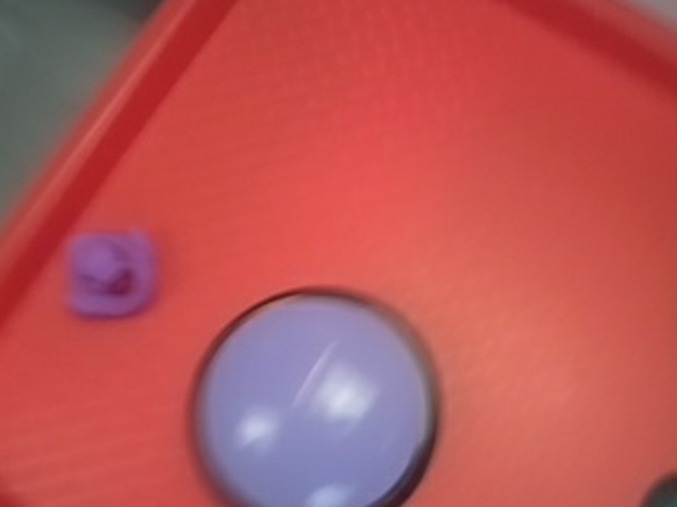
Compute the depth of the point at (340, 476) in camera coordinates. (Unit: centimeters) Around 20.2 cm.
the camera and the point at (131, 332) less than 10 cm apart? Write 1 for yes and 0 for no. 0
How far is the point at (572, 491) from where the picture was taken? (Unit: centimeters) Roughly 22.5 cm from the viewpoint.
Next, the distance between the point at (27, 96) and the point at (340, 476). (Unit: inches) About 8.0 in, straight-line.
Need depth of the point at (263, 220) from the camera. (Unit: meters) It's roughly 0.258 m from the lens.
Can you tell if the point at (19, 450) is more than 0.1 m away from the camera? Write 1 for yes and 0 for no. 1
